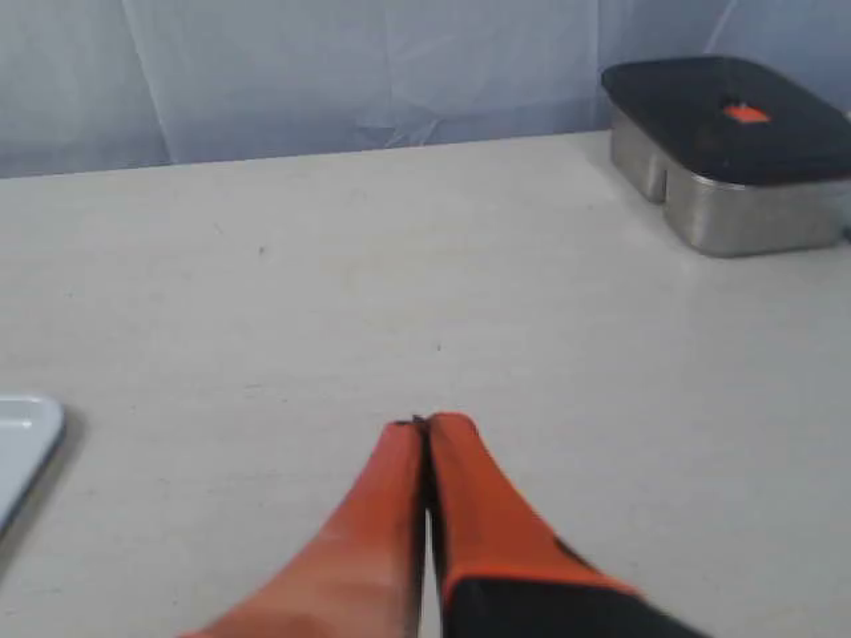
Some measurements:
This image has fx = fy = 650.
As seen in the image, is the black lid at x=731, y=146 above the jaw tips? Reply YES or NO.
YES.
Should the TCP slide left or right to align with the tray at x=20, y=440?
It's left for the tray at x=20, y=440.
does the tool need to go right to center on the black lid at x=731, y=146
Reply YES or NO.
YES
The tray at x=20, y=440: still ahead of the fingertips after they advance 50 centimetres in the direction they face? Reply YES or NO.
NO
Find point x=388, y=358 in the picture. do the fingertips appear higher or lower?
The fingertips are lower in the picture.
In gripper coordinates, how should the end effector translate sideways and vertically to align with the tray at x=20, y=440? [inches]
Shift 9 inches to the left and 5 inches down.
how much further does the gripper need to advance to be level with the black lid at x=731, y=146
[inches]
It's 15 inches.
